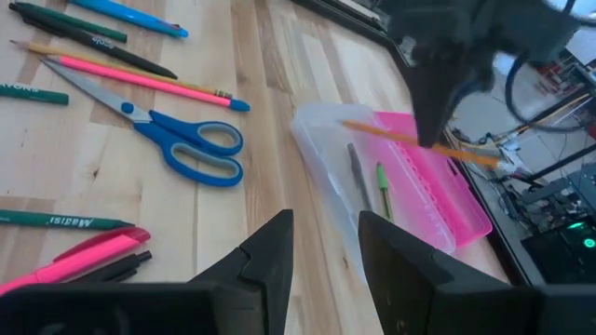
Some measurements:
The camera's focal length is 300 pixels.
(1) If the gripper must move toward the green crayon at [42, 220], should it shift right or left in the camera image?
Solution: Left.
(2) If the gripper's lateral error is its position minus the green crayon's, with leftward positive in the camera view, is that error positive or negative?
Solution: Negative.
